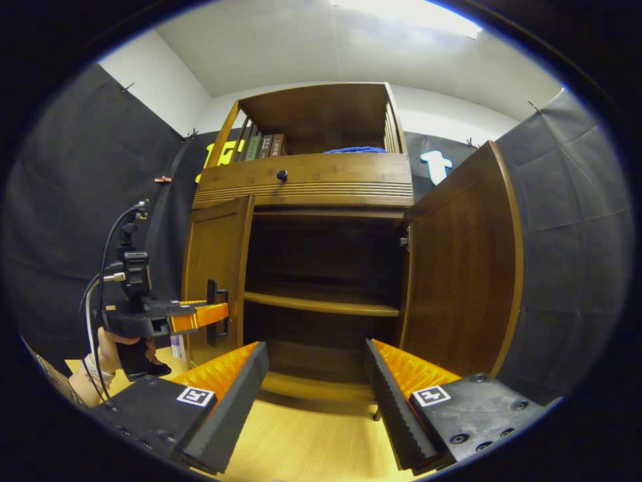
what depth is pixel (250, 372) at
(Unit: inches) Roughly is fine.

4 inches

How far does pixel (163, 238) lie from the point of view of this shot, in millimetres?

934 millimetres

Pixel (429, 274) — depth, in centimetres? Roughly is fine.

29 centimetres

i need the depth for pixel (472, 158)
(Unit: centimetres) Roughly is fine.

17 centimetres

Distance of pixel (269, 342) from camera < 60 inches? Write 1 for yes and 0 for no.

1

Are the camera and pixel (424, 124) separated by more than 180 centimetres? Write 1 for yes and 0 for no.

0

